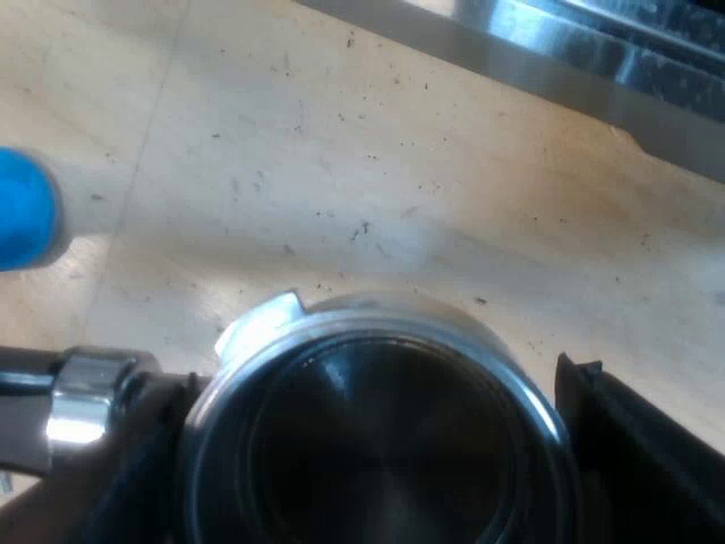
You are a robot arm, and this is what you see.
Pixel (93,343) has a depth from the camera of 11in.
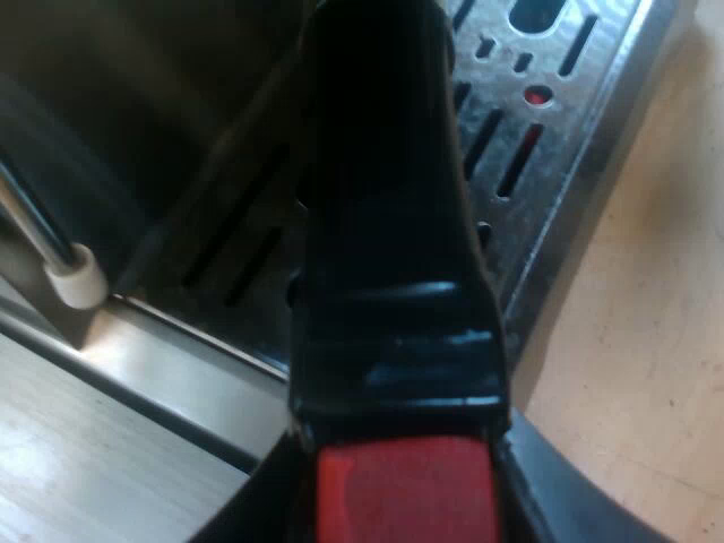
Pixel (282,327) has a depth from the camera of 9in.
